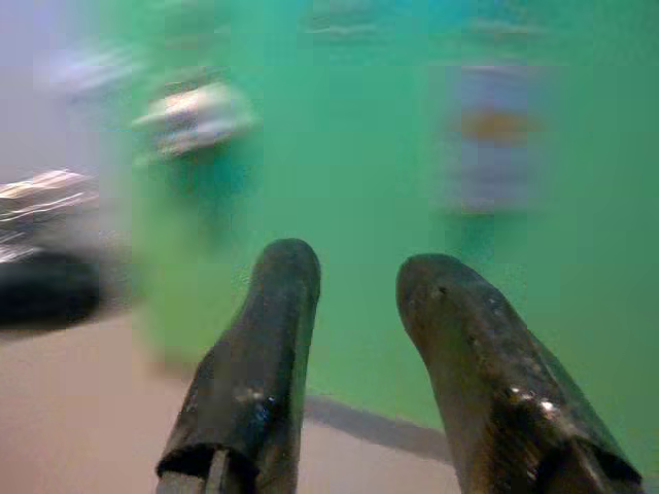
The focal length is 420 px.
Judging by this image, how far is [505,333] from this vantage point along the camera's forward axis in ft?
0.21

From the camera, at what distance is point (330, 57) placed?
23.9cm

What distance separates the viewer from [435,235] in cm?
25.5

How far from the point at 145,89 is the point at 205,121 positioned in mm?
56

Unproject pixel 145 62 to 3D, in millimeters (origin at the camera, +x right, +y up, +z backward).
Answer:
(-123, 120, -276)

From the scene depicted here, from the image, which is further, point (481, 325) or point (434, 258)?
point (434, 258)

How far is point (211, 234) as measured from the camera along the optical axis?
31.2cm

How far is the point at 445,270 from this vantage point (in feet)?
0.27

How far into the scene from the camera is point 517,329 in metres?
0.07

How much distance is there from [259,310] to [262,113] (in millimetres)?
220

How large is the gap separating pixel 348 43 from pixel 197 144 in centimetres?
12.0

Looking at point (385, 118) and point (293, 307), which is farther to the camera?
point (385, 118)

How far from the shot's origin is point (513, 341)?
0.208 feet

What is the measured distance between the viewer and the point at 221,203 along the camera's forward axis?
0.30 meters

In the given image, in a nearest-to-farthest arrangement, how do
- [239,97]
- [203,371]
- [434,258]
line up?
[203,371] → [434,258] → [239,97]

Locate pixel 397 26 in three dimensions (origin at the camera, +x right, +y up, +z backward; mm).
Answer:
(36, 115, -221)

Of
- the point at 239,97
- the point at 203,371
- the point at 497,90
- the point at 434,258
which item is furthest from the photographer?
the point at 239,97

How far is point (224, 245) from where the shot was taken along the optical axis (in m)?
0.31

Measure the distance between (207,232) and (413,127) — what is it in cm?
16.9

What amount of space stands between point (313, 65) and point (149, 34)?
114 millimetres

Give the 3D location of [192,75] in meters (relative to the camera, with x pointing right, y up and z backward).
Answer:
(-0.090, 0.108, -0.268)

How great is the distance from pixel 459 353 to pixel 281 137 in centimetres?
22.2
